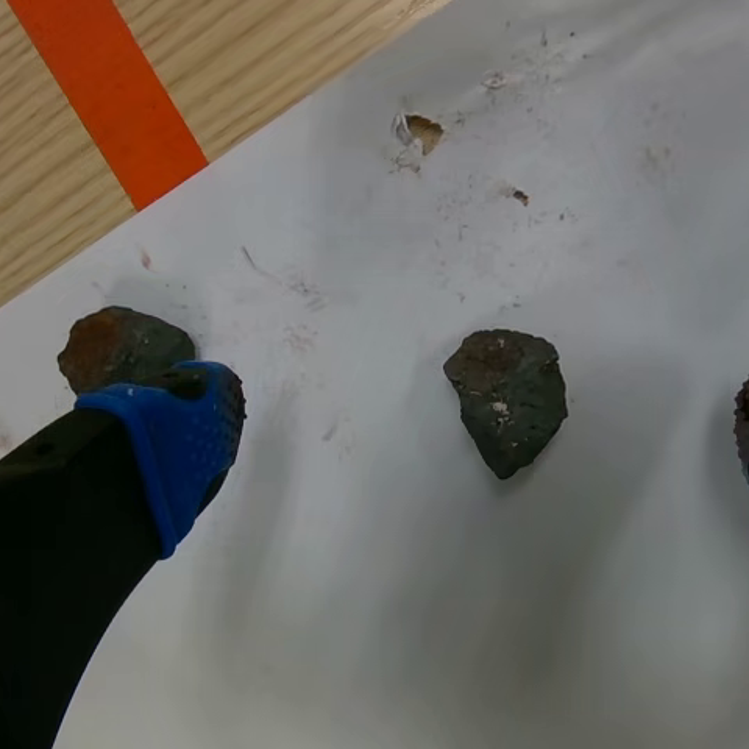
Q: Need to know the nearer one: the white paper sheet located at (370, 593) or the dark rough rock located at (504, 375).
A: dark rough rock
